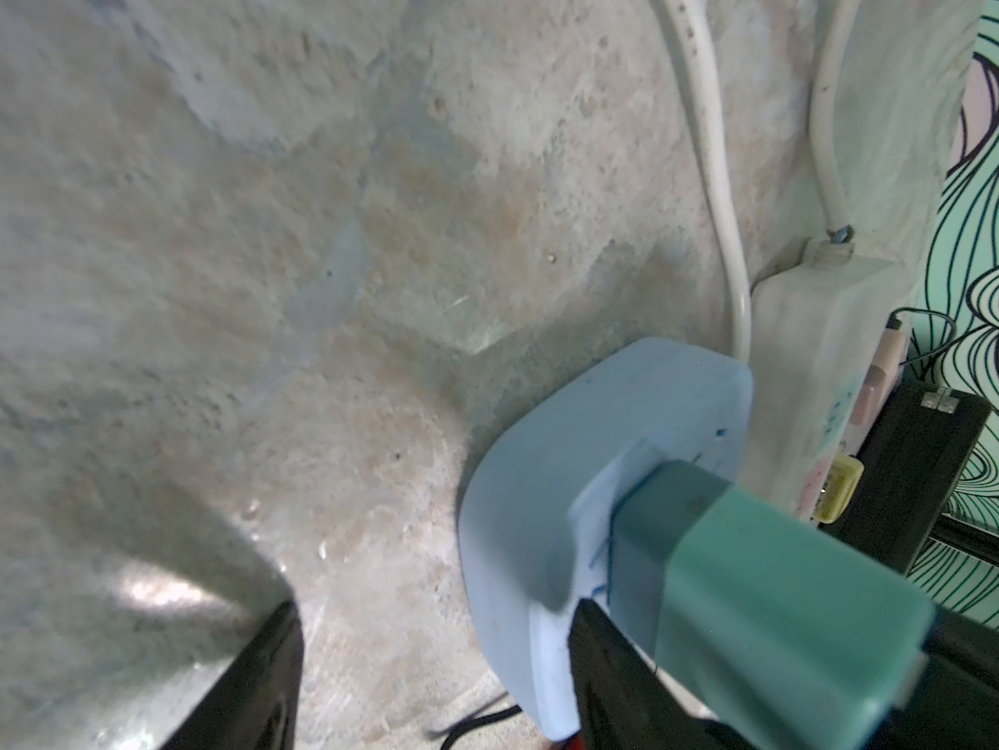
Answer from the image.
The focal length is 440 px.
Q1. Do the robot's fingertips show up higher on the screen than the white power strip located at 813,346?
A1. No.

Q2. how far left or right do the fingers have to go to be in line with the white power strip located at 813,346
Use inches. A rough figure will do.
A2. Right 6 inches.

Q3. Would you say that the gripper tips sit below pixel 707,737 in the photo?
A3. No.

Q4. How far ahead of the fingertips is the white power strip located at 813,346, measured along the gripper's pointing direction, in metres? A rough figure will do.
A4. 0.09 metres.

